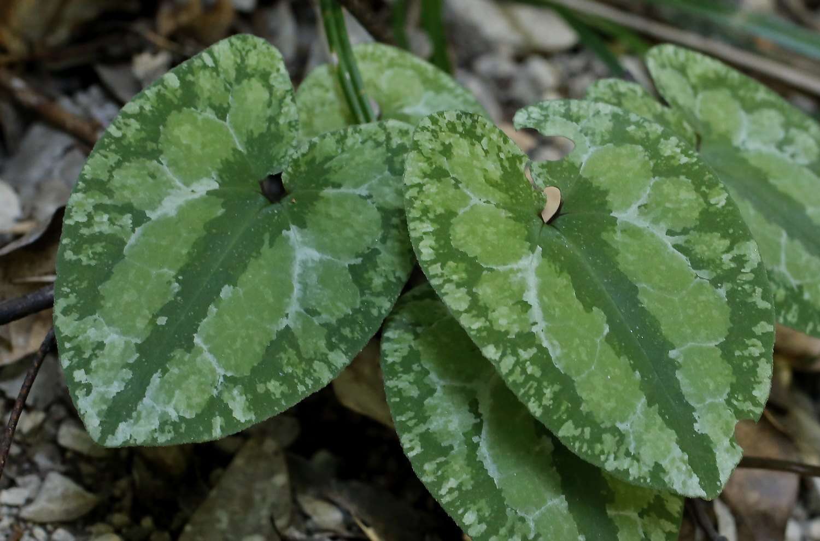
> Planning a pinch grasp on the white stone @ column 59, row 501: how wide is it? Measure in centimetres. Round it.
1
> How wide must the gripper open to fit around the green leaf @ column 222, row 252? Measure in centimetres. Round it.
7
